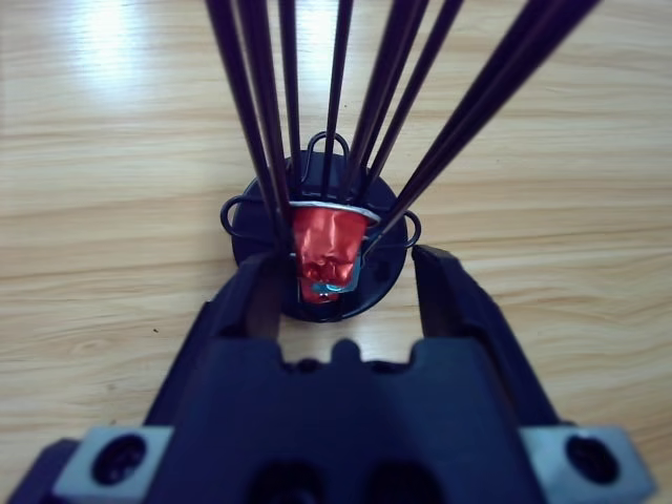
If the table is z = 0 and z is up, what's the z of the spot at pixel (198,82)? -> Relative to the table, the height of the spot at pixel (198,82) is 0.0cm.
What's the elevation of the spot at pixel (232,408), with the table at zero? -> Measured up from the table, the spot at pixel (232,408) is at 14.1cm.
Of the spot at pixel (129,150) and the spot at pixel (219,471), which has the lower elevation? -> The one that's lower is the spot at pixel (129,150).
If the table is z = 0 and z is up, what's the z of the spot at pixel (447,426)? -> The spot at pixel (447,426) is 14.8cm above the table.
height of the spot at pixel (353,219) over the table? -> Measured up from the table, the spot at pixel (353,219) is at 10.1cm.
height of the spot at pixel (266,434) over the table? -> The spot at pixel (266,434) is 14.5cm above the table.
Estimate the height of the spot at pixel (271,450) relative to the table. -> Relative to the table, the height of the spot at pixel (271,450) is 14.7cm.
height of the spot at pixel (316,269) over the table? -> Measured up from the table, the spot at pixel (316,269) is at 9.5cm.
